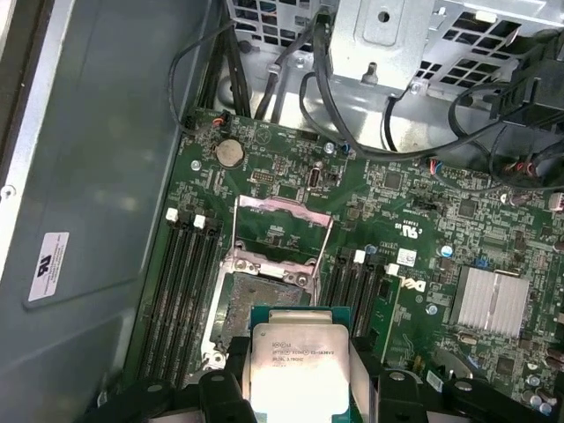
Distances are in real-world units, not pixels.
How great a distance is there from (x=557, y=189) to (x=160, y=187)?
0.950 feet

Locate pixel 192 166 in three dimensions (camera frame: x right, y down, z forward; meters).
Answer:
(-0.066, -0.037, 0.263)

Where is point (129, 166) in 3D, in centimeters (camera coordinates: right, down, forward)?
(-8.7, -2.8, 20.2)

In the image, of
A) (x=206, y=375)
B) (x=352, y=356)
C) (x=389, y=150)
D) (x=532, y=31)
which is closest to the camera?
(x=206, y=375)

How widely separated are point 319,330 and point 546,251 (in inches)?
8.07

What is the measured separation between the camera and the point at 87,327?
7.86 inches

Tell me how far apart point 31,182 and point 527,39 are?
258mm

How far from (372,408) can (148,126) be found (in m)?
0.189

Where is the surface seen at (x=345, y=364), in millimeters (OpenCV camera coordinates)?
(29, 66, 153)

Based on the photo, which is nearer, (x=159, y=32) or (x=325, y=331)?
(x=325, y=331)

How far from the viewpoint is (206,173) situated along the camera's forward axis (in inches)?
10.37

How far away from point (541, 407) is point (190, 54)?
0.353 metres

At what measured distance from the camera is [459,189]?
0.827ft

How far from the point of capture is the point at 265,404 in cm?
15.1

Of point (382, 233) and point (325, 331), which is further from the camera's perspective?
point (382, 233)

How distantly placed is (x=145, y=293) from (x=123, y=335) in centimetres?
3.4

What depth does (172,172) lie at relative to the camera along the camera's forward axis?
10.49 inches

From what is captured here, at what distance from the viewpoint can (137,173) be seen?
0.699ft

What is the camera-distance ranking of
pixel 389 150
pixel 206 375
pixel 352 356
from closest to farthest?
pixel 206 375 → pixel 352 356 → pixel 389 150

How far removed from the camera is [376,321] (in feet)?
0.788

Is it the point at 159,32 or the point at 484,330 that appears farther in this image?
the point at 484,330

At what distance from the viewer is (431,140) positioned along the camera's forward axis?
273 mm

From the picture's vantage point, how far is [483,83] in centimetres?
25.3
